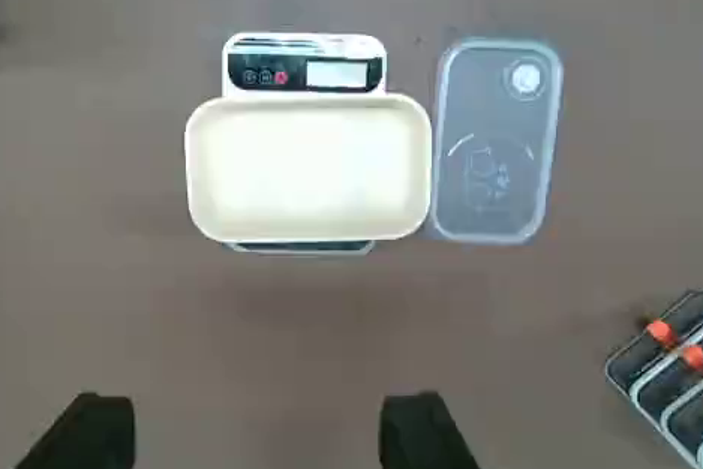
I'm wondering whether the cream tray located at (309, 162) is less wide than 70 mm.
Nope.
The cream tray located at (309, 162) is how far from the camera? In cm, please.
Around 51.9 cm.
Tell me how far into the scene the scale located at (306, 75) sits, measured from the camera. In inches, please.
Around 20.8 in.
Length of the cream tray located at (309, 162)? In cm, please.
Around 19.9 cm.
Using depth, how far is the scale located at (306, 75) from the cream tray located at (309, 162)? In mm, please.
Around 80 mm.
